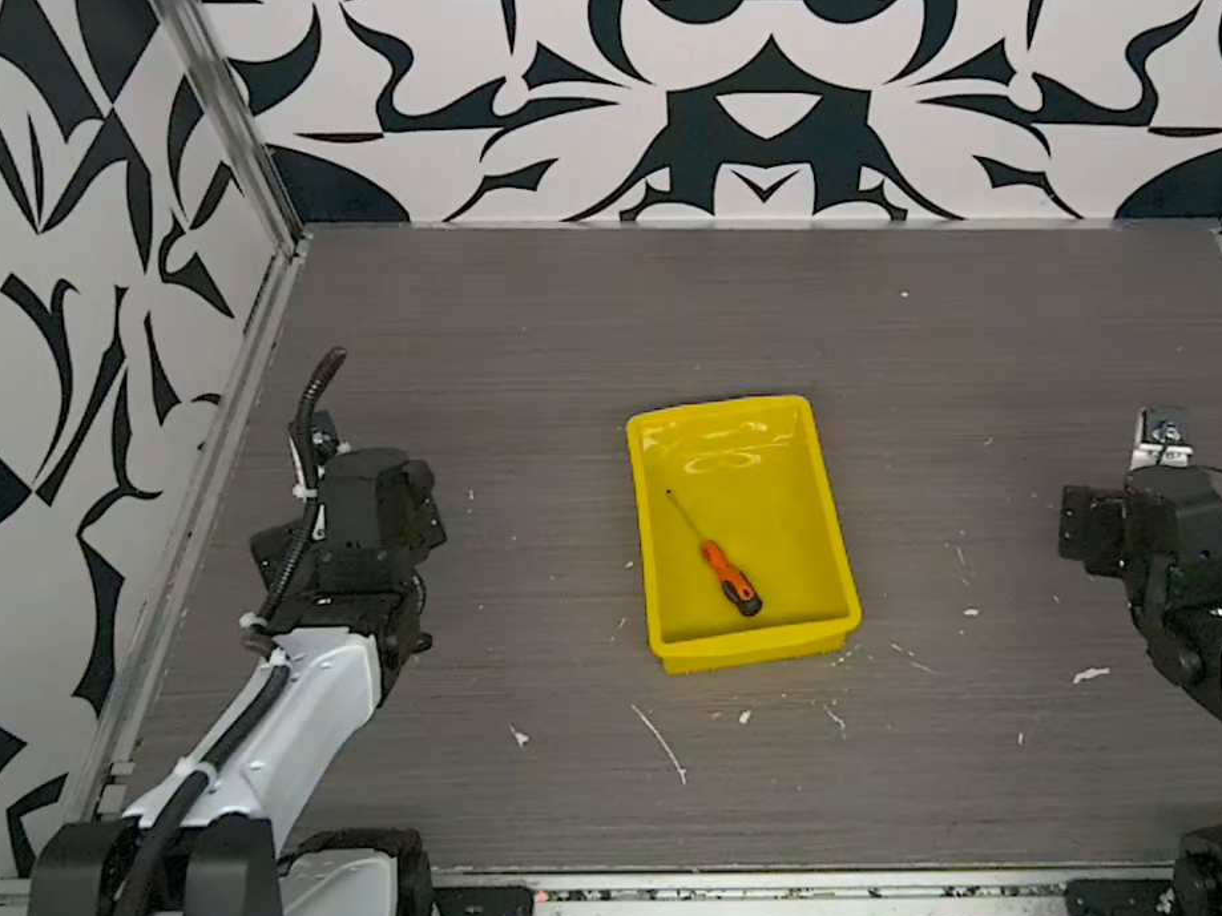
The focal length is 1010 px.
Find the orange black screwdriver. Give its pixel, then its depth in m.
(734, 590), 0.913 m
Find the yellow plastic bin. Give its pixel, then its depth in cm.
(747, 557), 94.6 cm
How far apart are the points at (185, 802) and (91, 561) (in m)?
0.57
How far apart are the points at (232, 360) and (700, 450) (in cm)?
57.8
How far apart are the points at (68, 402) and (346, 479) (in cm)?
38.3
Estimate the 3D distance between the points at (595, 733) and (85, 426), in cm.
53.1
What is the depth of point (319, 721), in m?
0.55
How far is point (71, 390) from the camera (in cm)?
88.8
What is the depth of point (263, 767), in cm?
48.8
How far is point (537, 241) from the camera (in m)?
1.24
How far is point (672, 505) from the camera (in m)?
0.99
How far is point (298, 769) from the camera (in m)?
0.53
